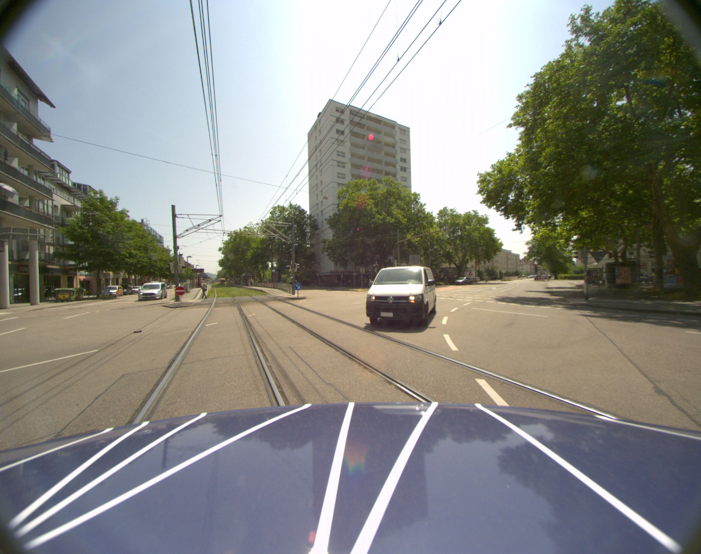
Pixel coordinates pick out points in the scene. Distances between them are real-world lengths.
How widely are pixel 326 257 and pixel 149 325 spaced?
182 ft

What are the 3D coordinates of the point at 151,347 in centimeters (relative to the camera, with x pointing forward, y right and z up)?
(656, -534, -179)

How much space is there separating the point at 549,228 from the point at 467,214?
30.9 meters

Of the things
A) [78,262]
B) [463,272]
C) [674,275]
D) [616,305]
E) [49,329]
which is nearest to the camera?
[49,329]

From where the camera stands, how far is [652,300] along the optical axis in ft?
44.7

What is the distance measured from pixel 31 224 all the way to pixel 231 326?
2591 cm

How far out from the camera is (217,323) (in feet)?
32.4

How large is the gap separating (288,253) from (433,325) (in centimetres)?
5634

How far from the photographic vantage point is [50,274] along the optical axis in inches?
1174

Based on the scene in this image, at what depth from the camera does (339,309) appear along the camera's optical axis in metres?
13.1

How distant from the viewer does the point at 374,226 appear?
4306 centimetres

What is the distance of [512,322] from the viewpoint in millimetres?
8419

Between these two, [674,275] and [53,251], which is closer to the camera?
[674,275]

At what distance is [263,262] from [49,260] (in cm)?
3877

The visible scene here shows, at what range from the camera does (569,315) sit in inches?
383

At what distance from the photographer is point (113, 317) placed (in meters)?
13.2

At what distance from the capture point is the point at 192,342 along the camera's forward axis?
6995 mm

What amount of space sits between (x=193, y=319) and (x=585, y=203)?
35285mm

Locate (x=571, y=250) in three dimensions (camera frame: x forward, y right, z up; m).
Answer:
(40.82, 36.47, 4.82)

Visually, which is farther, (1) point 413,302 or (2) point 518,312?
(2) point 518,312

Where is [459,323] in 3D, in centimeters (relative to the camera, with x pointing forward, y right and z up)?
(841, 369, -149)

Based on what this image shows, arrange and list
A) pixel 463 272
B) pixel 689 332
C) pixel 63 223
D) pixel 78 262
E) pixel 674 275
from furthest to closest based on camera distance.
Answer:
pixel 463 272 → pixel 63 223 → pixel 78 262 → pixel 674 275 → pixel 689 332
